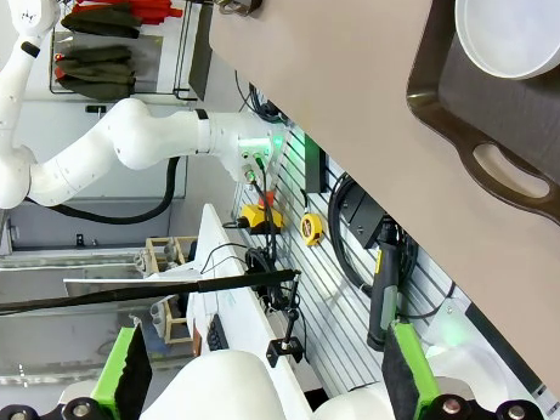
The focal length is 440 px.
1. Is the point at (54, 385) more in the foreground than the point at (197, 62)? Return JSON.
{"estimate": true}
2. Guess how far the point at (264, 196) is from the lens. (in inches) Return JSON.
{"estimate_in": 41.3}
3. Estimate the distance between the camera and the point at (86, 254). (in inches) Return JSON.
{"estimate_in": 159.4}
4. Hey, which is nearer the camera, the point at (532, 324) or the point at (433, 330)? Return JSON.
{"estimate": "point at (532, 324)"}
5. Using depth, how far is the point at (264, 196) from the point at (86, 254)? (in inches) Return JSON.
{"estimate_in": 140.3}
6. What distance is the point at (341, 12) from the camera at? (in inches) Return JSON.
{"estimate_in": 22.6}
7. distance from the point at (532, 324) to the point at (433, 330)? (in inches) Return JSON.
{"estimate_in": 11.9}
